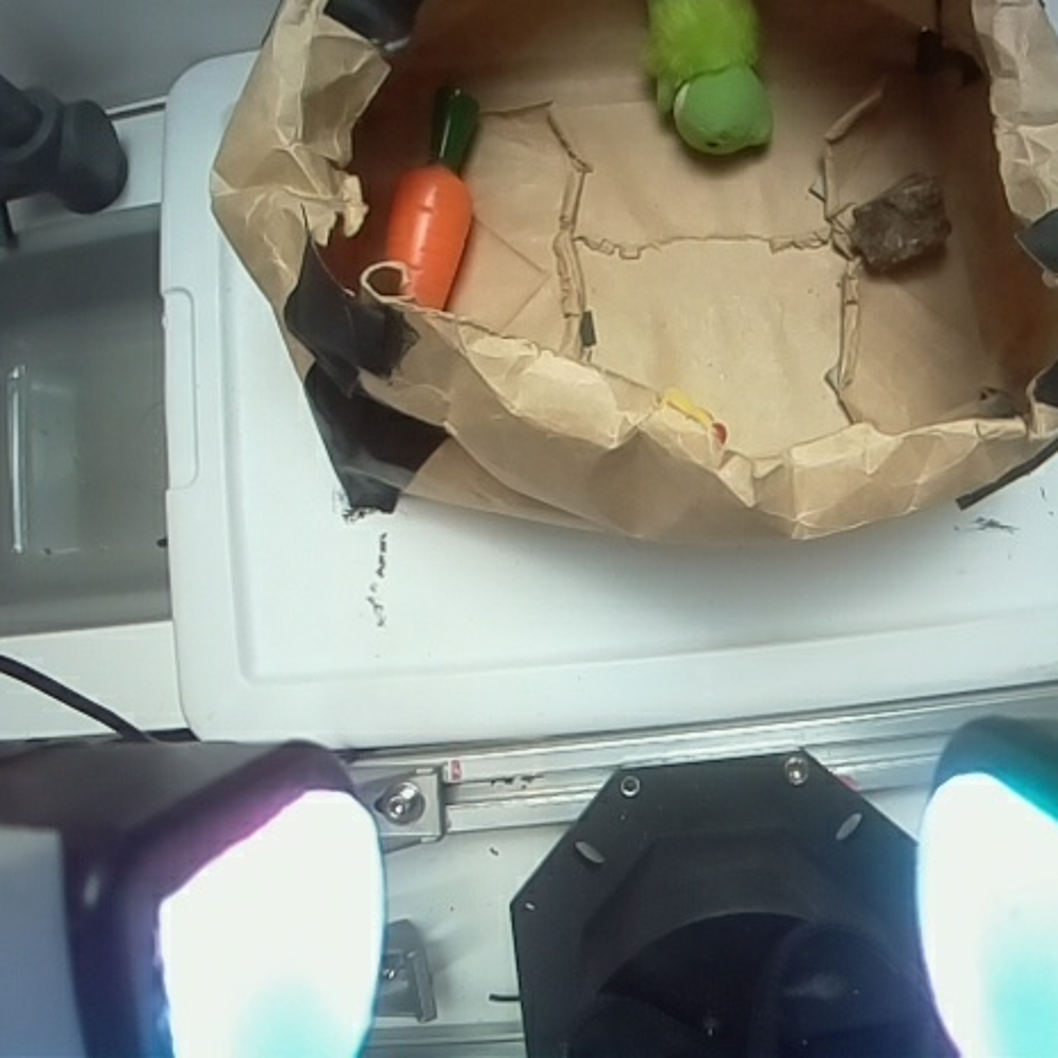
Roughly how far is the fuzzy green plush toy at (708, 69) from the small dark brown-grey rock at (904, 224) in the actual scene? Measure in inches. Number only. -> 3.7
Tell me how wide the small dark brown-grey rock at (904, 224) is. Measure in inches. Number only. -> 1.4
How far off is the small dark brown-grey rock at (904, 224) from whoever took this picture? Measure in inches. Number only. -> 10.9
